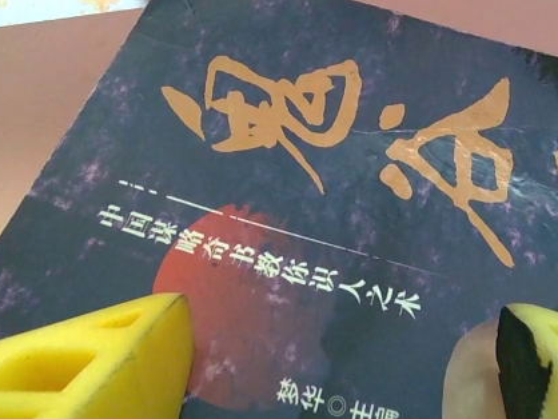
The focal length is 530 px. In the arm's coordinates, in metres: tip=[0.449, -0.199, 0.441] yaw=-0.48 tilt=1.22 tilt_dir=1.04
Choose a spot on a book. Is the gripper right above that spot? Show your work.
Book: pixel (354, 178)
Where the gripper would land: (338, 352)
Error right in the picture ≈ 0.004 m
Error up in the picture ≈ 0.040 m
Picture right, in the arm's axes = (cos(yaw), sin(yaw)) = (cos(-0.48), sin(-0.48)) = (0.887, -0.462)
Picture up, in the arm's axes = (-sin(yaw), cos(yaw)) = (0.462, 0.887)
Move = error right * picture right + error up * picture up = 0.004 * (0.887, -0.462) + 0.040 * (0.462, 0.887) = (0.022, 0.034) m
Goal = tip + move = (0.449, -0.199) + (0.022, 0.034) = (0.471, -0.165) m
Distance to move = sqrt(0.022^2 + 0.034^2) = 0.040 m
Lined up (within 0.02 m)? 0.040 >= 0.02, so no
